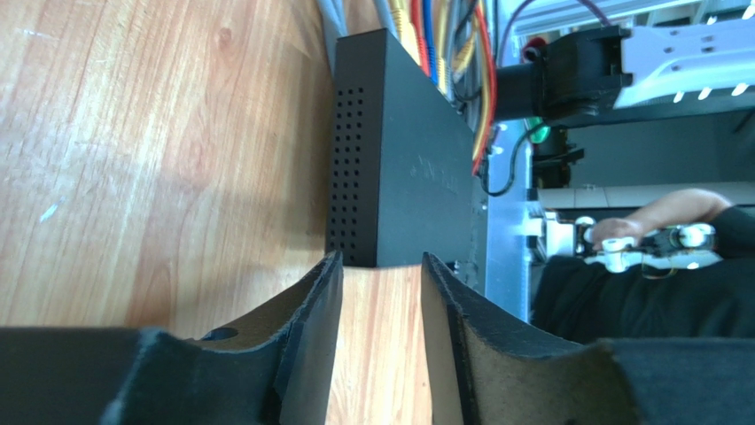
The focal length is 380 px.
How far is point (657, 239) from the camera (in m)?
0.91
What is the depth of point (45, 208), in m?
0.09
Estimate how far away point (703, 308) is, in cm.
80.6
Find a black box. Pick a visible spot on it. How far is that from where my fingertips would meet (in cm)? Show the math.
Where the fingertips would meet: at (380, 263), depth ≈ 14.9 cm
Black box: at (400, 208), depth ≈ 16.9 cm
Ahead = object depth - fingertip depth = 16.9 - 14.9 = 2.0 cm
Right of the fingertips ≈ 0.8 cm
Down from the fingertips ≈ -2.2 cm
Total distance = √(ahead² + right² + down²) = √(2.0² + 0.8² + (-2.2)²) = 3.1 cm
